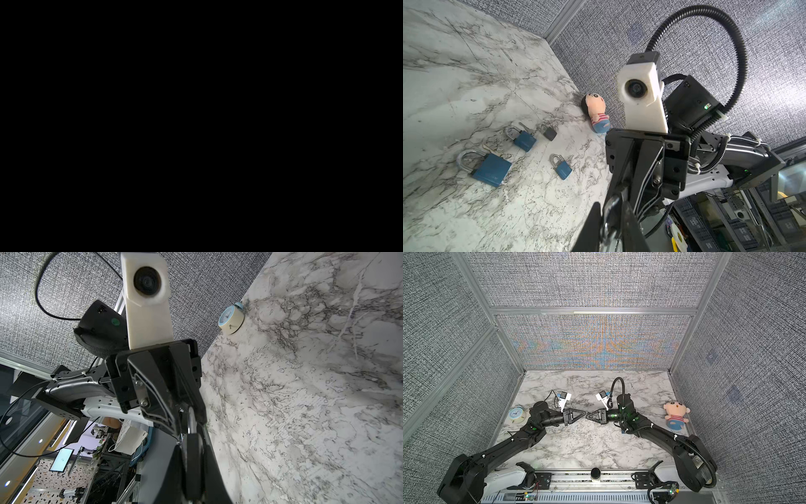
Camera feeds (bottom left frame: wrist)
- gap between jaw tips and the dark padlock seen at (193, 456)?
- roughly 2.2 centimetres
